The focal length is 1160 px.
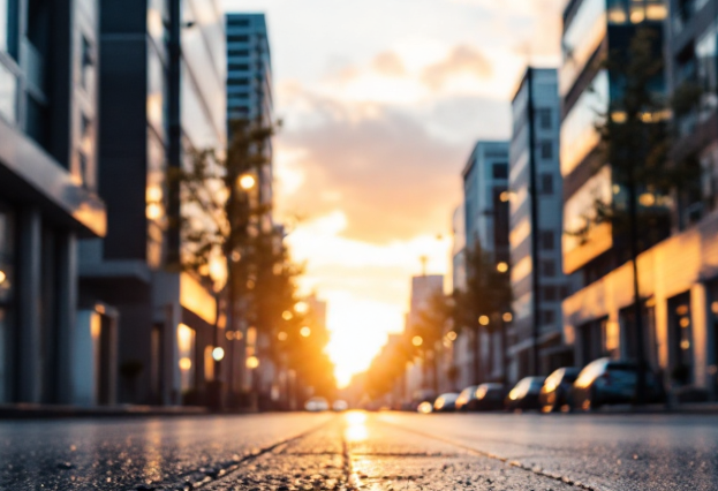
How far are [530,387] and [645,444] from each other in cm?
3352

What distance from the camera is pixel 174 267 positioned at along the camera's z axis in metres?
41.1

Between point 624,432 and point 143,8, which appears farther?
point 143,8

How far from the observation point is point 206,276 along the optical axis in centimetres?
5589

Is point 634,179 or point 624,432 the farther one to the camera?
point 634,179

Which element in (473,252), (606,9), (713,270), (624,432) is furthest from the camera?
(473,252)

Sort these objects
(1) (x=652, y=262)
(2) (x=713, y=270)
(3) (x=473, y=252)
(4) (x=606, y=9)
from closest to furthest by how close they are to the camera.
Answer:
(2) (x=713, y=270) → (1) (x=652, y=262) → (4) (x=606, y=9) → (3) (x=473, y=252)

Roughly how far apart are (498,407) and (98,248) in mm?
19411

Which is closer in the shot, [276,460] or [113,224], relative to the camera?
[276,460]

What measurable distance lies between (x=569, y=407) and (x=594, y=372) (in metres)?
3.37

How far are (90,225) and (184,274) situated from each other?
16.1 meters

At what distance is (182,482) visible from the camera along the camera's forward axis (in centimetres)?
335

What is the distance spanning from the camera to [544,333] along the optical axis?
79631 mm

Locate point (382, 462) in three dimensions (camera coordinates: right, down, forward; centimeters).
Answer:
(10, 92, 485)

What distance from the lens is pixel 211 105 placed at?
223ft

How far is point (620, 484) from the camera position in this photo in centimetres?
339

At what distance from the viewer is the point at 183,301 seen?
2008 inches

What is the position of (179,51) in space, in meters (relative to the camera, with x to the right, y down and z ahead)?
(-8.66, -9.33, 55.88)

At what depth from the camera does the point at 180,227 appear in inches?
1664

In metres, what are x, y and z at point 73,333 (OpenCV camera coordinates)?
(-8.47, 2.62, 34.02)

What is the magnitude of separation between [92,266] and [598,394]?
2219cm

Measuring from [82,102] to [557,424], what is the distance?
26.6 m

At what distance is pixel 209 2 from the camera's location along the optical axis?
224ft
